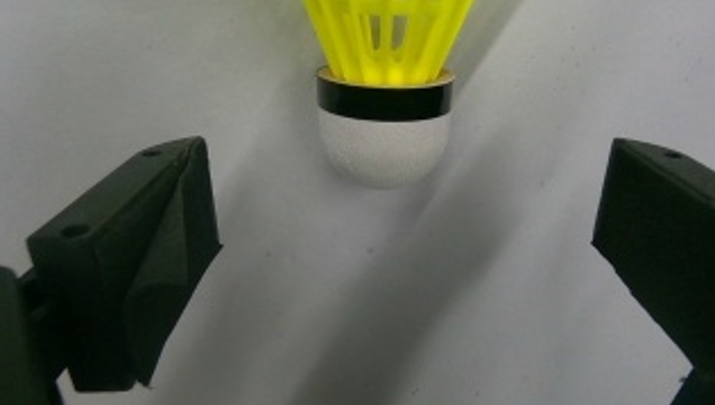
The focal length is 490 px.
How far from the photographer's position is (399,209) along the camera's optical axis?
118 mm

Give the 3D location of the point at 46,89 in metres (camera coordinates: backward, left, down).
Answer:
(-0.104, 0.064, -0.023)

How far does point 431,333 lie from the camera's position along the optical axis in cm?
12.3

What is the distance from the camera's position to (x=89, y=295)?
0.203ft

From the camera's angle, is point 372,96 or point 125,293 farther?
point 372,96

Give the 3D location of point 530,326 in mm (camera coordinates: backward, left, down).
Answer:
(-127, -46, 33)

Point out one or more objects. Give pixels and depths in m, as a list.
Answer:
- shuttlecock (385,96): 0.086 m

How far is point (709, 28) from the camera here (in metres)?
0.122

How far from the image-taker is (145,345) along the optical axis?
7.0 cm

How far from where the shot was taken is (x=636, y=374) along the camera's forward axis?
134 mm

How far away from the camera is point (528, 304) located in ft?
0.414

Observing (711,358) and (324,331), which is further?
(324,331)

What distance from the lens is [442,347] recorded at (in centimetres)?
12.4

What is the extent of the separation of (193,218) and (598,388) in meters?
0.117

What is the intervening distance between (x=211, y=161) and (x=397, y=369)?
0.067 m

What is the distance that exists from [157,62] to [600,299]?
0.124 m

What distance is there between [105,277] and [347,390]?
0.077 m

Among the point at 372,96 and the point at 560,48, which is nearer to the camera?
the point at 372,96
